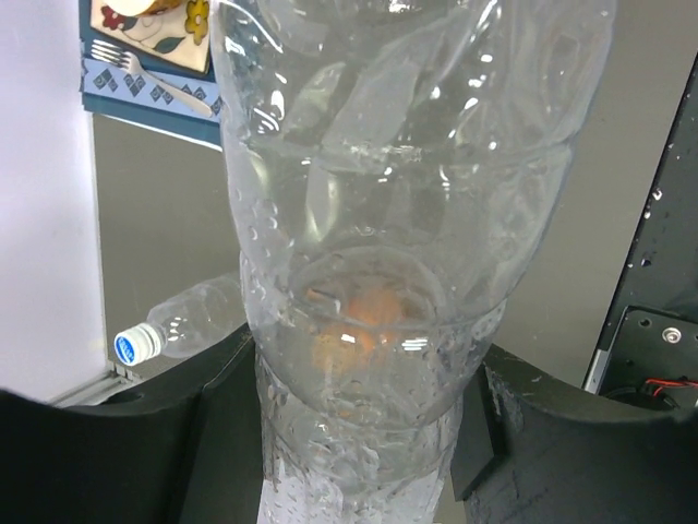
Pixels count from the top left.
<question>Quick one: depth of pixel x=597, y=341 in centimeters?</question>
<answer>39.2 cm</answer>
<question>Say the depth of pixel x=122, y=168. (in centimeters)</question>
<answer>61.8 cm</answer>
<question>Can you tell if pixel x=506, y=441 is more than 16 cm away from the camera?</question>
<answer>No</answer>
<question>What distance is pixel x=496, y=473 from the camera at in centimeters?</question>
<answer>8.6 cm</answer>
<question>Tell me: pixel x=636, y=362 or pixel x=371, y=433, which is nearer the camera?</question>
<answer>Pixel x=371, y=433</answer>
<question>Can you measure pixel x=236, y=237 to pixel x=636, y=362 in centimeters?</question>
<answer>45.7 cm</answer>
